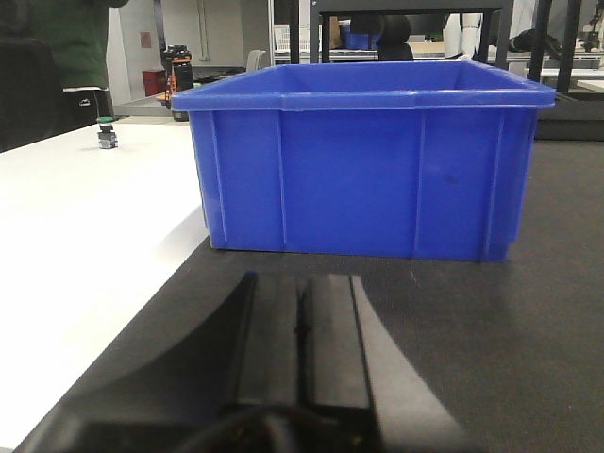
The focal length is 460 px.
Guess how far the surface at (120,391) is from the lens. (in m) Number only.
0.074
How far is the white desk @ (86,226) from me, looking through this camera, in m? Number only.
0.639
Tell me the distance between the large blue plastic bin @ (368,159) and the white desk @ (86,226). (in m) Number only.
0.410
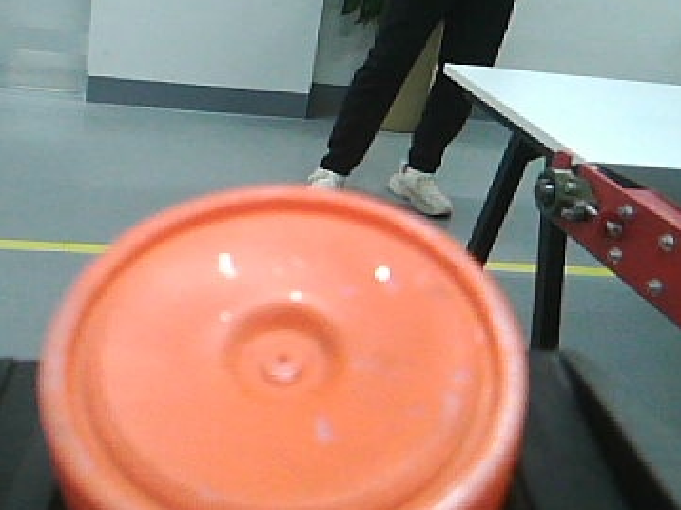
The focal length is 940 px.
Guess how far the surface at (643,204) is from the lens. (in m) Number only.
1.008
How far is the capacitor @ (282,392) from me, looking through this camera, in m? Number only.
0.085
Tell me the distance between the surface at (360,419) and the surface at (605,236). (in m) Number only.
1.021
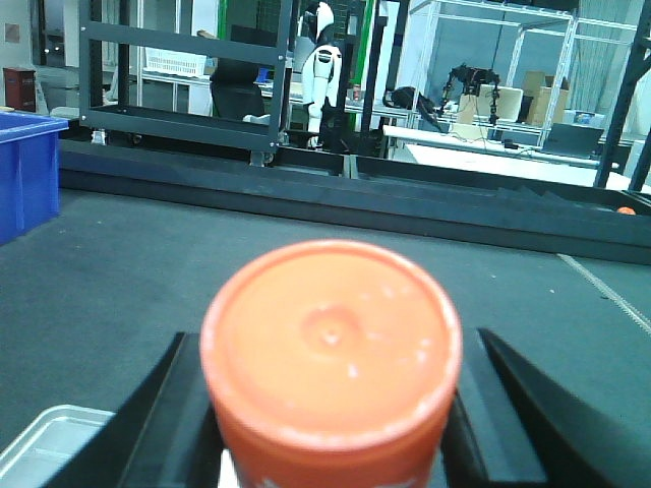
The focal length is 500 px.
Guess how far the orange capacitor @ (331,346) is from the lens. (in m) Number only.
0.086
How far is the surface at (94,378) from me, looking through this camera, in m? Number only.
0.511
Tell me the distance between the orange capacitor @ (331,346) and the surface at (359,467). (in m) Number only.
0.019
